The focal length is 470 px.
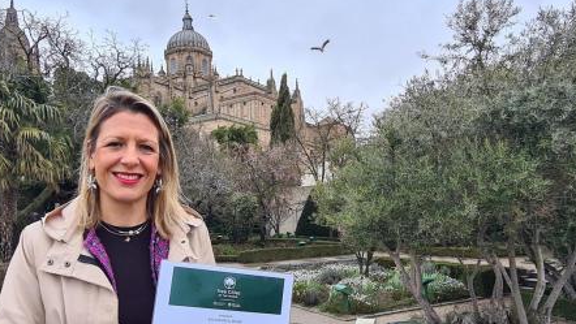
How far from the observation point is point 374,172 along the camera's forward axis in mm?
6647

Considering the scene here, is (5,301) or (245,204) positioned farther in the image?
(245,204)

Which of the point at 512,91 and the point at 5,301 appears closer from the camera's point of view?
the point at 5,301

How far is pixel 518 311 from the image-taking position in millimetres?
6697

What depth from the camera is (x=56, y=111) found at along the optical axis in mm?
12716

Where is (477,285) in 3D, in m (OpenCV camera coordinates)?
(5.10, 3.34, 12.70)

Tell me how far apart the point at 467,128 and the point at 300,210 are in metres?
26.2

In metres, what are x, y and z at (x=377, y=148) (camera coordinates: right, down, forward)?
(1.31, -0.18, 7.00)

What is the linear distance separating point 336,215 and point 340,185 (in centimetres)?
94

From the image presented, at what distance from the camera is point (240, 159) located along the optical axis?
1221 inches

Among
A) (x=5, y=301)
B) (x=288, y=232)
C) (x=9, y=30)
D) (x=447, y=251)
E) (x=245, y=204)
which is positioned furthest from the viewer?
(x=288, y=232)

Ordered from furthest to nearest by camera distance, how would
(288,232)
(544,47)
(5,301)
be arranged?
(288,232) > (544,47) > (5,301)

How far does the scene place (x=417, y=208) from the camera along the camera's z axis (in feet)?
20.1

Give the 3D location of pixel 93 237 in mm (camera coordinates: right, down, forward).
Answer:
(-660, 257, 1570)

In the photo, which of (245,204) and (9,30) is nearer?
(9,30)

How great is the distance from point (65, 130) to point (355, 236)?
1098cm

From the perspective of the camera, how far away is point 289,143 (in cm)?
3393

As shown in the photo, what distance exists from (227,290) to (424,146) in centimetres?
556

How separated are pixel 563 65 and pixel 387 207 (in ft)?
11.4

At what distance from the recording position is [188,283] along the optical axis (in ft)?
4.92

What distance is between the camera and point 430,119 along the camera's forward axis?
675cm

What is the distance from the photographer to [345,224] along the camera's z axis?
21.4 feet

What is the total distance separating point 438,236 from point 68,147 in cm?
1170
